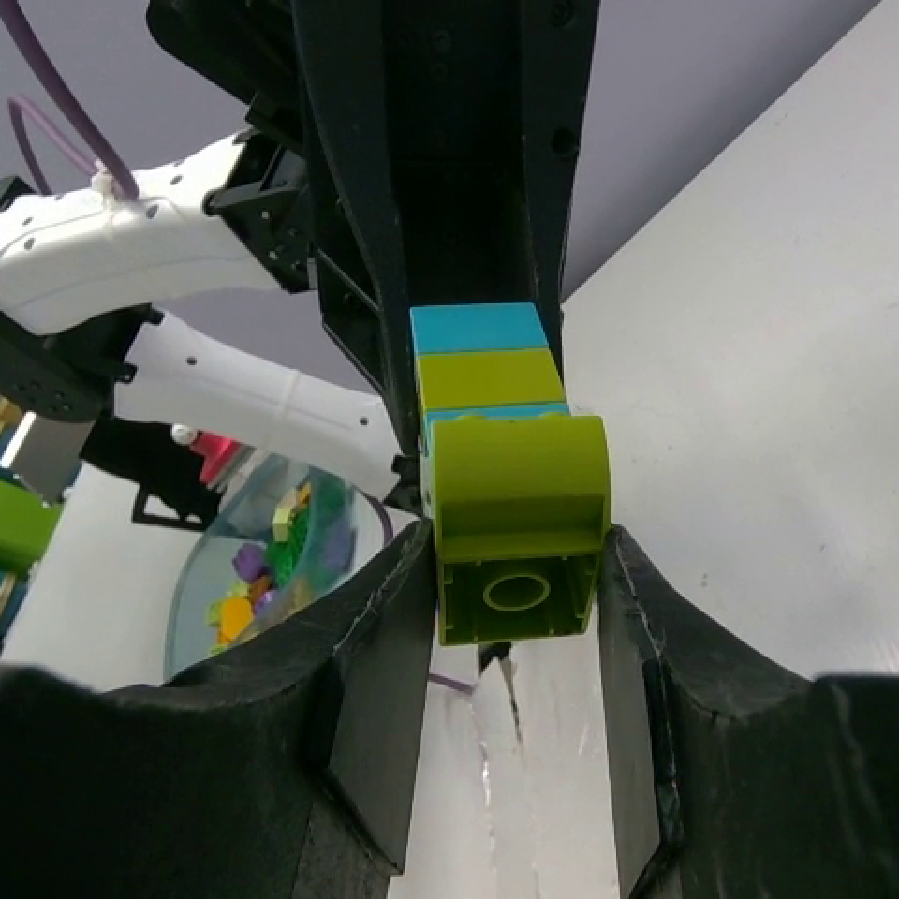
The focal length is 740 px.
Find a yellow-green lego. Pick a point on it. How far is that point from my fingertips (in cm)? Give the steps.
Where the fingertips would meet: pixel (520, 537), depth ~ 14.9 cm
Yellow-green lego: pixel (521, 486), depth ~ 13.0 cm
Forward = object depth - fingertip depth = 13.0 - 14.9 = -1.9 cm
Right of the fingertips ~ 0.1 cm
Down from the fingertips ~ -1.1 cm
Distance = sqrt(forward**2 + right**2 + down**2) = sqrt((-1.9)**2 + 0.1**2 + (-1.1)**2) = 2.2 cm
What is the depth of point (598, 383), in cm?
67.4
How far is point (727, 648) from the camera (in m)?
0.084
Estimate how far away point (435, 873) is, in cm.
56.3
